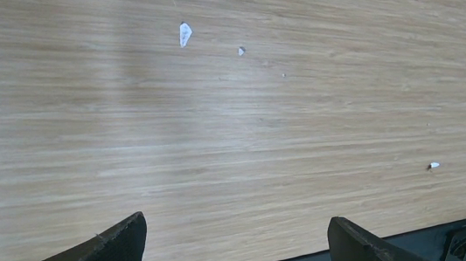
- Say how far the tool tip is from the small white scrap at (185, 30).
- About 167 mm
